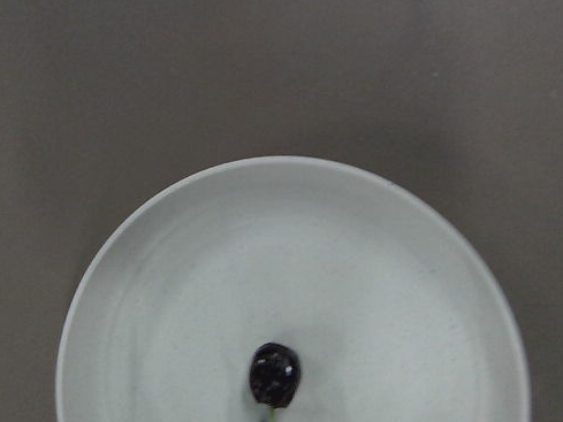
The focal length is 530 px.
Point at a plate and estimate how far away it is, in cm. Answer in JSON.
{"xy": [307, 254], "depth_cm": 24.8}
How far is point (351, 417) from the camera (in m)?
0.241
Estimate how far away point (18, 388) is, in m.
0.269
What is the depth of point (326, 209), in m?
0.242
